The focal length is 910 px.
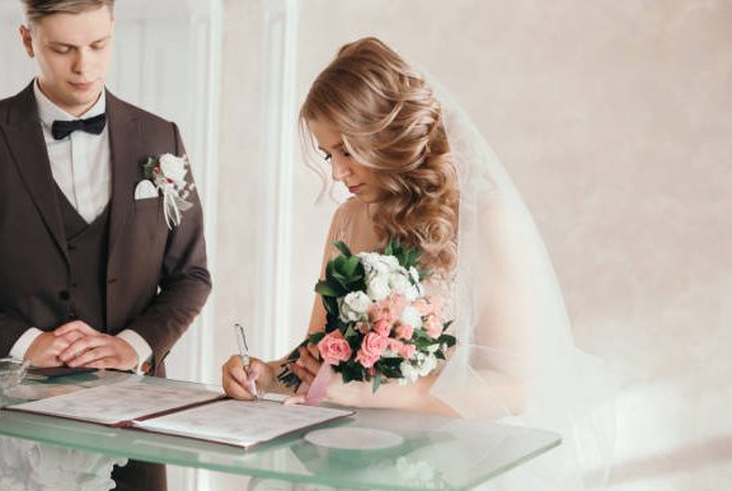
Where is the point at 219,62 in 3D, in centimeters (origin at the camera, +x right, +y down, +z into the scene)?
(-84, -105, 520)

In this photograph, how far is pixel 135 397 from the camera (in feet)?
7.81

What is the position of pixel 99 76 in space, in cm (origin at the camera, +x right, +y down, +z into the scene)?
(-108, -68, 366)

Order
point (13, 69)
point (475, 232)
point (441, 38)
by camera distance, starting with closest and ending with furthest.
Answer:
point (475, 232) < point (441, 38) < point (13, 69)

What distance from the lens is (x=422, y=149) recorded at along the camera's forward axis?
2.79 metres

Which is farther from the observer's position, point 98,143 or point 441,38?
point 441,38

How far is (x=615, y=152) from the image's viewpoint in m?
4.25

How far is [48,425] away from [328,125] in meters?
1.18

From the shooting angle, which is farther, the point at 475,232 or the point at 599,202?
the point at 599,202

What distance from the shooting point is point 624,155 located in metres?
4.23

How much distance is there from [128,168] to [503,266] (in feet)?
5.96

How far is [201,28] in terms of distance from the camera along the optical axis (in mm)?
5197

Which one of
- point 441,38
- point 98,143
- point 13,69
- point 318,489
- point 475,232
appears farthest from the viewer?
point 13,69

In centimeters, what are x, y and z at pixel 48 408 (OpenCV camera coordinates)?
(-78, 40, 222)

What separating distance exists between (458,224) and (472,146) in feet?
0.91

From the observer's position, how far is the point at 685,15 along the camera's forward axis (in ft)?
13.5

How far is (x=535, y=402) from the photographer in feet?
8.11

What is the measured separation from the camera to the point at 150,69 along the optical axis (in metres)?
5.44

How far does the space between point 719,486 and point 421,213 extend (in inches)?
88.9

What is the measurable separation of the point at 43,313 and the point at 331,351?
67.7 inches

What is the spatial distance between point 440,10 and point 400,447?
10.3ft

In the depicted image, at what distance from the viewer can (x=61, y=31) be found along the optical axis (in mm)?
3549

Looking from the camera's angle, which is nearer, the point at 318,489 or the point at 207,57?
the point at 318,489
